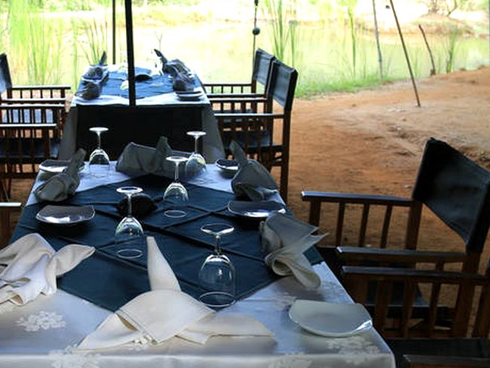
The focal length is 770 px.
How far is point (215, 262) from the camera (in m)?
2.111
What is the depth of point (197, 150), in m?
3.328
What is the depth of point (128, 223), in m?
2.551
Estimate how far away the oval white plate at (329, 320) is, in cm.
193.6
